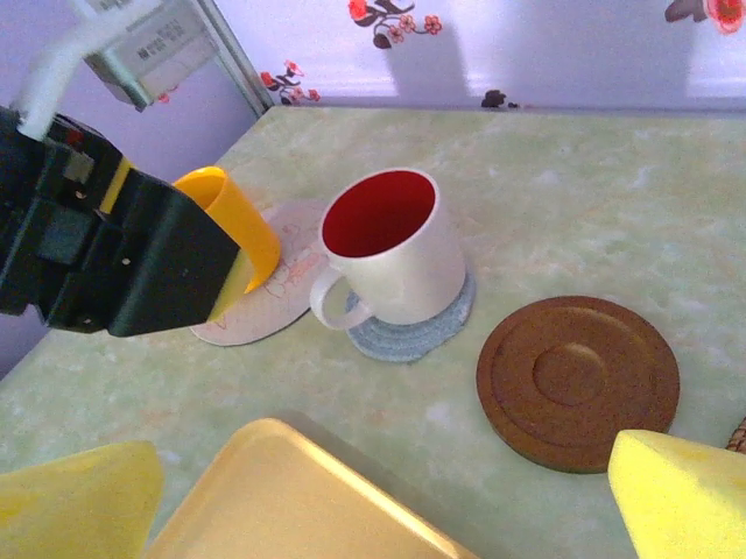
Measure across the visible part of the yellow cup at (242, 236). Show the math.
Real span: about 11.3 cm
Edges: (198, 170), (269, 276)
Apparent span = sqrt((269 - 198)^2 + (276 - 170)^2) = 128 px
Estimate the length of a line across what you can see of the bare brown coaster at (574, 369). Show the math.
Real span: about 10.8 cm
Edges: (498, 432), (654, 329)
Apparent span = sqrt((654 - 498)^2 + (432 - 329)^2) = 187 px
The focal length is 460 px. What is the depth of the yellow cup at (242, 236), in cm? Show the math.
Depth = focal length * real span / apparent span = 460 * 11.3 / 128 = 40.6 cm
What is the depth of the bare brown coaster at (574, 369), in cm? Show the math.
Depth = focal length * real span / apparent span = 460 * 10.8 / 187 = 26.6 cm
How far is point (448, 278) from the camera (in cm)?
30.9
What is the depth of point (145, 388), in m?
0.408
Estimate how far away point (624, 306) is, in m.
0.287
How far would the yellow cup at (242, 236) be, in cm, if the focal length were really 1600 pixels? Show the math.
Depth = focal length * real span / apparent span = 1600 * 11.3 / 128 = 141.2 cm
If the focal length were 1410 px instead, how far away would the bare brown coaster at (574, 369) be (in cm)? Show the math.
Depth = focal length * real span / apparent span = 1410 * 10.8 / 187 = 81.4 cm
